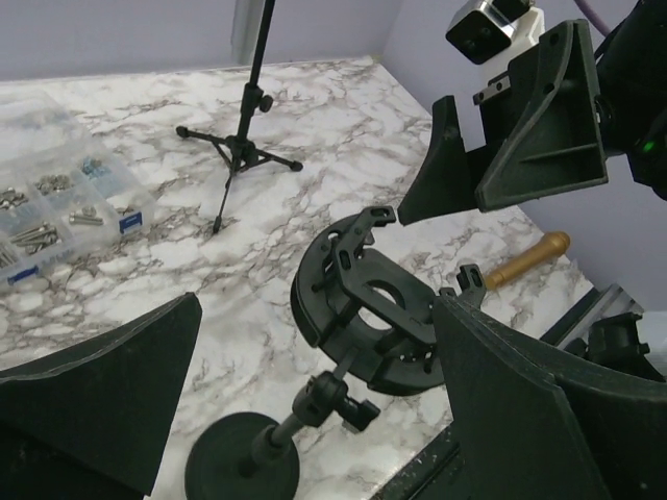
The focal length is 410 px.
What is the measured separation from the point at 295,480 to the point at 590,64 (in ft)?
1.393

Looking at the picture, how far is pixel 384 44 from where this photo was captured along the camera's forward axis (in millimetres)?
996

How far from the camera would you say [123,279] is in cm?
46.8

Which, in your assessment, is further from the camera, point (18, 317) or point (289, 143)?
point (289, 143)

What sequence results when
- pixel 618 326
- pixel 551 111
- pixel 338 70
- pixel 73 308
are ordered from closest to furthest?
pixel 551 111
pixel 73 308
pixel 618 326
pixel 338 70

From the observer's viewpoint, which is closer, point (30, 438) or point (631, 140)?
point (30, 438)

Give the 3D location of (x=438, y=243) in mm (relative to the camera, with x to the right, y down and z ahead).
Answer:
(172, -20, 689)

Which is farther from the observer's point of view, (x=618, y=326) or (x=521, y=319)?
(x=521, y=319)

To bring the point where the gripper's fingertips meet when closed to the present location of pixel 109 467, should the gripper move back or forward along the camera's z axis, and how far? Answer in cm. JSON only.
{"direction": "back", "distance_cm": 6.0}

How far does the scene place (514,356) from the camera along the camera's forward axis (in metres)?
0.087

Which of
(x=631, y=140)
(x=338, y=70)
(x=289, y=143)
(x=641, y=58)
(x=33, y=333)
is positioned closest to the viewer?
(x=641, y=58)

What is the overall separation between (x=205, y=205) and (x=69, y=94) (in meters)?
0.274

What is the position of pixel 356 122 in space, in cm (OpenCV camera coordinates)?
(4.1, -26.3, 81.0)

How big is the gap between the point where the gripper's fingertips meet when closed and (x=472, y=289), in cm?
10.7

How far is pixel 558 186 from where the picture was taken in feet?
0.812

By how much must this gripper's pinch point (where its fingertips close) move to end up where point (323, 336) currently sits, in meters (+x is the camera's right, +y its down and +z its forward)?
(0.000, 0.024, 0.062)

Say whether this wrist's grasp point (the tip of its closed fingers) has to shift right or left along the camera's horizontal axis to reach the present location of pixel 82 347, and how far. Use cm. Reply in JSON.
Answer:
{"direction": "left", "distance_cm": 5.4}

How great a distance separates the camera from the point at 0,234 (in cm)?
44.3

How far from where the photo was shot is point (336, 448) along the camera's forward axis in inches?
17.47

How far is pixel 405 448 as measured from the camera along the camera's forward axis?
0.471 meters

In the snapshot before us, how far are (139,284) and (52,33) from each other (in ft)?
1.287

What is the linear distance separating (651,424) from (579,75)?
25.8cm

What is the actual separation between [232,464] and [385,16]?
0.940 metres

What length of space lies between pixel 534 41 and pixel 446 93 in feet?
2.199

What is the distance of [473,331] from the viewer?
0.346 feet

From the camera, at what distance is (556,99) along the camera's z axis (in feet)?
0.817

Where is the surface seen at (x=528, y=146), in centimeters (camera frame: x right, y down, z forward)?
(11.6, -6.6, 24.5)
